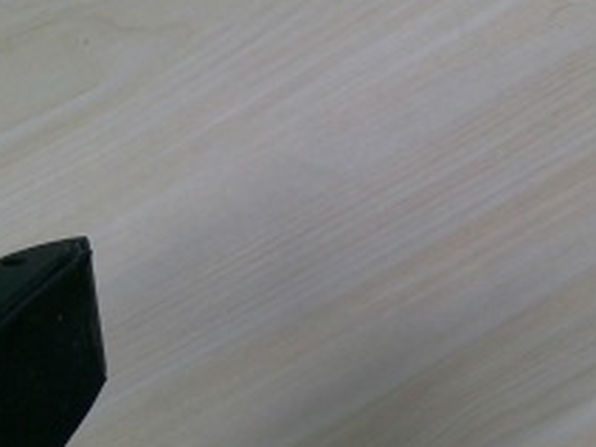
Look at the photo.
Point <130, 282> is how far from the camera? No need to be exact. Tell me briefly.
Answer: That's 0.18 meters.
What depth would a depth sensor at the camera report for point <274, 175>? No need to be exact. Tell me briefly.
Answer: Somewhere near 0.18 meters.
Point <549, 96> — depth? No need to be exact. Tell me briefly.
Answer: I'd estimate 0.18 meters.
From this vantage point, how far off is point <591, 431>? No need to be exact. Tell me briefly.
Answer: Point <591, 431> sits about 0.15 meters away.
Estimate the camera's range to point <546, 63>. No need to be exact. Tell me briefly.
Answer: About 0.18 meters from the camera.
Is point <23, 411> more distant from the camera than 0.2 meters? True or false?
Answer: false
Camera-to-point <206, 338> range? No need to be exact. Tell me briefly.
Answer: Point <206, 338> sits about 0.17 meters away.
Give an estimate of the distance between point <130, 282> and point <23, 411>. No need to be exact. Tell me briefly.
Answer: Roughly 0.11 meters.
